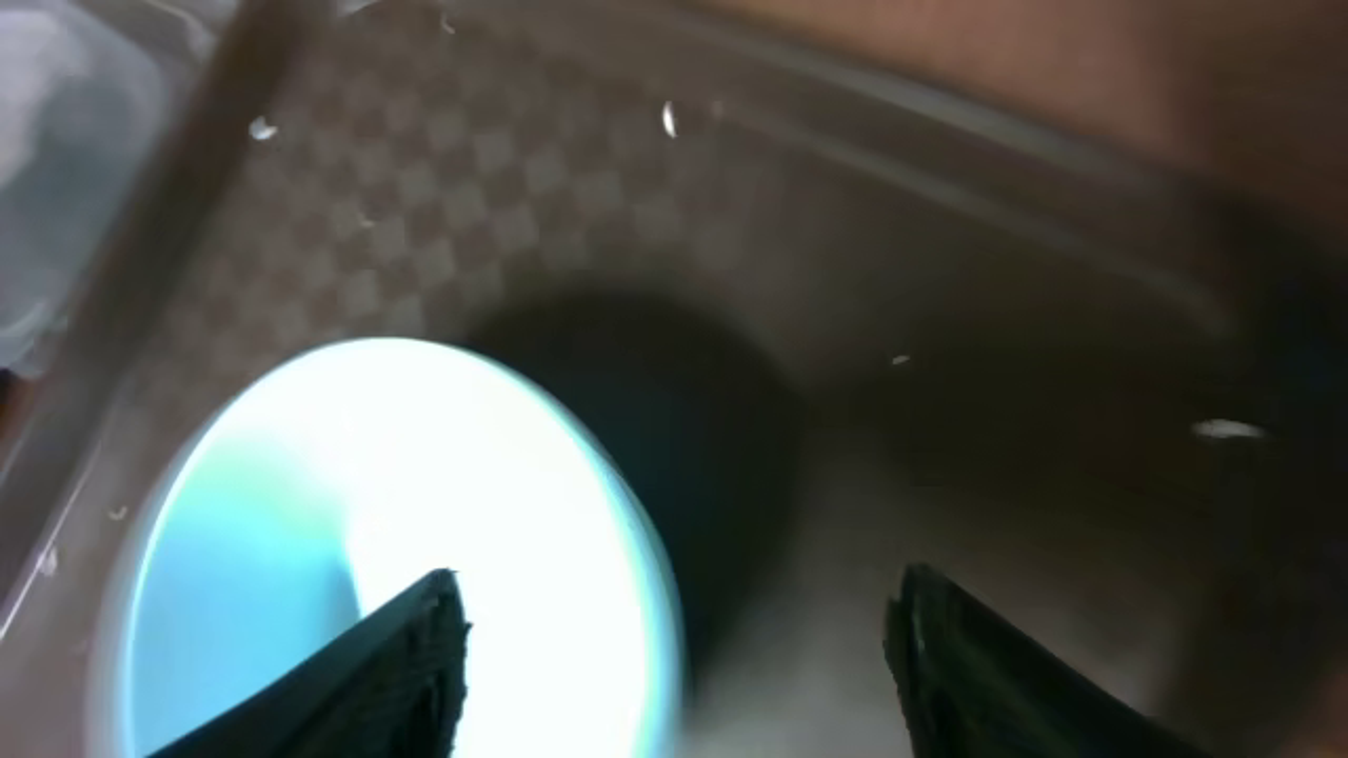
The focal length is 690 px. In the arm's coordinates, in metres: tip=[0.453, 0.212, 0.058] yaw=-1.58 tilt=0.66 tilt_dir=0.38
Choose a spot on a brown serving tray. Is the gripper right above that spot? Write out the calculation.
Brown serving tray: at (950, 316)
Going straight down, the gripper lands at: (745, 578)
Error right in the picture ≈ 0.045 m
Error up in the picture ≈ 0.056 m
Picture right, in the arm's axes = (cos(yaw), sin(yaw)) = (cos(-1.58), sin(-1.58)) = (-0.009, -1.000)
Picture up, in the arm's axes = (-sin(yaw), cos(yaw)) = (1.000, -0.009)
Move = error right × picture right + error up × picture up = 0.045 × (-0.009, -1.000) + 0.056 × (1.000, -0.009) = (0.056, -0.046) m
Target = tip + move = (0.453, 0.212) + (0.056, -0.046) = (0.509, 0.166) m
Distance to move = √(0.056² + (-0.046)²) = 0.072 m
Lined up (within 0.02 m)? 0.072 ≥ 0.02, so no
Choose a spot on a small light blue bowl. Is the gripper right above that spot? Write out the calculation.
Small light blue bowl: at (380, 550)
Going straight down, the gripper lands at: (745, 578)
Error right in the picture ≈ -0.081 m
Error up in the picture ≈ 0.005 m
Picture right, in the arm's axes = (cos(yaw), sin(yaw)) = (cos(-1.58), sin(-1.58)) = (-0.009, -1.000)
Picture up, in the arm's axes = (-sin(yaw), cos(yaw)) = (1.000, -0.009)
Move = error right × picture right + error up × picture up = -0.081 × (-0.009, -1.000) + 0.005 × (1.000, -0.009) = (0.006, 0.081) m
Target = tip + move = (0.453, 0.212) + (0.006, 0.081) = (0.459, 0.293) m
Distance to move = √(0.006² + 0.081²) = 0.081 m
Lined up (within 0.02 m)? 0.081 ≥ 0.02, so no
